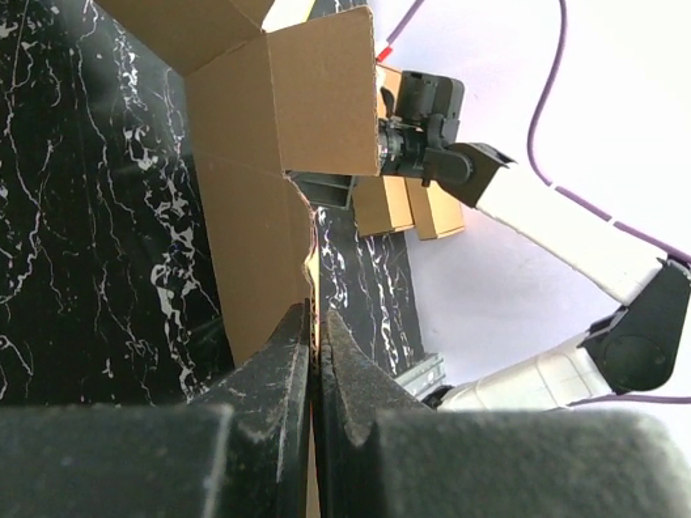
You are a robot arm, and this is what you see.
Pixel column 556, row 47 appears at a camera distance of 0.817 m.
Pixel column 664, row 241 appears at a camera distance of 0.761 m.
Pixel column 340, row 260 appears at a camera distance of 0.744 m.
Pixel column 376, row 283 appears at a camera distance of 0.821 m.
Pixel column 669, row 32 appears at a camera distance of 0.739 m.
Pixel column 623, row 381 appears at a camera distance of 0.486 m.
